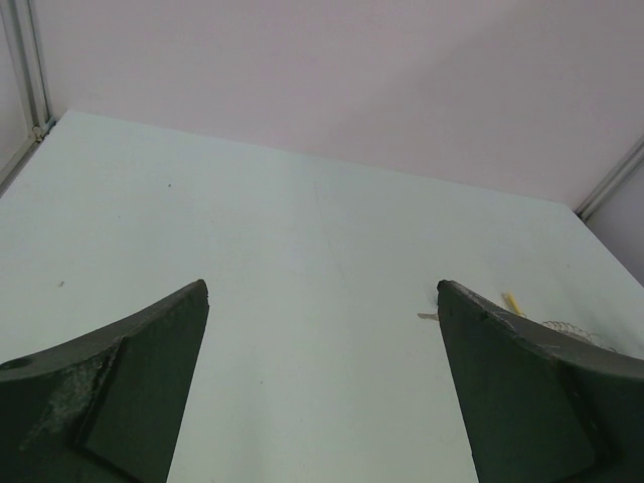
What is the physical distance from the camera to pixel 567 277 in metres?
0.726

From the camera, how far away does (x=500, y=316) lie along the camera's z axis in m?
0.109

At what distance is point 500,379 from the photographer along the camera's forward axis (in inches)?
3.84

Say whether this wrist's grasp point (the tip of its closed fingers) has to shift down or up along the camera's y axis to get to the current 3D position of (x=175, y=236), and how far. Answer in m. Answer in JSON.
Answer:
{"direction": "up", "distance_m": 0.028}

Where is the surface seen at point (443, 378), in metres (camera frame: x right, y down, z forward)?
(0.143, 0.163, 0.475)

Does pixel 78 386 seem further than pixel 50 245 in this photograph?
No

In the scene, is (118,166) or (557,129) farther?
(557,129)

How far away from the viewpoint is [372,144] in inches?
30.52

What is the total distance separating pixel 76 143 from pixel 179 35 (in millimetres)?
226

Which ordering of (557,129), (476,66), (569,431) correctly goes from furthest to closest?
(557,129) > (476,66) > (569,431)

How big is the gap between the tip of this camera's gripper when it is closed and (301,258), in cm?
40.9

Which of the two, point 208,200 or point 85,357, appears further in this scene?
point 208,200

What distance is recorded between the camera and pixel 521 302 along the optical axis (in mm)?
632

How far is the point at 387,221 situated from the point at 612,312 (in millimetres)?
430

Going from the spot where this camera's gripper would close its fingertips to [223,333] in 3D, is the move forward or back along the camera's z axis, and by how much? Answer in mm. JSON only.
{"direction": "forward", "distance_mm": 284}

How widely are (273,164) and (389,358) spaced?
40.6 cm

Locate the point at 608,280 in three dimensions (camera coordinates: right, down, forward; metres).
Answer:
(0.557, 0.070, 0.767)

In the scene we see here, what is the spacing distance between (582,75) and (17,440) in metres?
0.931

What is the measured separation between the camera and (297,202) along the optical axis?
0.649 meters

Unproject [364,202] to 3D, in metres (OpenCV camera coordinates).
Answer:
(0.070, -0.075, 0.707)

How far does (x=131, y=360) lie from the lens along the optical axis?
9.2cm

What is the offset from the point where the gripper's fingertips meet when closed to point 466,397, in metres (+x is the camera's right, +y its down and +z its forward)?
(0.046, 0.030, -0.028)

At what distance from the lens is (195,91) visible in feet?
2.150

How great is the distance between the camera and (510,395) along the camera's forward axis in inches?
3.63

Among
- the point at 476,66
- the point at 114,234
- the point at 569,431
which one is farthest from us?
the point at 476,66

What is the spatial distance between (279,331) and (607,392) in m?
0.415

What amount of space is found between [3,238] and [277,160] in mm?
422
